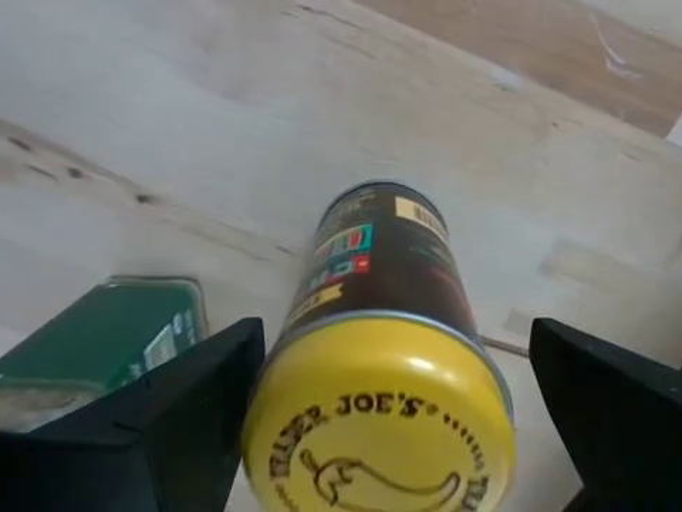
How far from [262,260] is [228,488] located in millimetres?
108

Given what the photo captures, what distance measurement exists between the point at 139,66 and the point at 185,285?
0.081 metres

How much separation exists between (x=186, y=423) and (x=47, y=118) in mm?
152

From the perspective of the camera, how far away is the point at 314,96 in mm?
159

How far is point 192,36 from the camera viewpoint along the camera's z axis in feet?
0.509

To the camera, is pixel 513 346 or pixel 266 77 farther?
pixel 513 346

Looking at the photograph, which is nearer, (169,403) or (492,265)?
(169,403)

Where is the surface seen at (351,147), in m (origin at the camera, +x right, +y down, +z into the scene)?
(0.004, -0.039, 0.164)

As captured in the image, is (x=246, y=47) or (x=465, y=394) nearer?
(x=465, y=394)

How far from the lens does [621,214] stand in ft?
0.540

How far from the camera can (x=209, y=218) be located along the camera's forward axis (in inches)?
7.09

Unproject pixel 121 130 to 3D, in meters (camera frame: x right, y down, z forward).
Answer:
(-0.080, -0.046, 0.170)

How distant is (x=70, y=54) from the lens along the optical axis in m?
0.161

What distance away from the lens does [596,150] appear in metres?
0.157

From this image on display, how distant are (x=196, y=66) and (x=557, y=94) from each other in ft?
0.402

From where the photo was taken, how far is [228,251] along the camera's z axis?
18.5 cm

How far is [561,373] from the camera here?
90mm
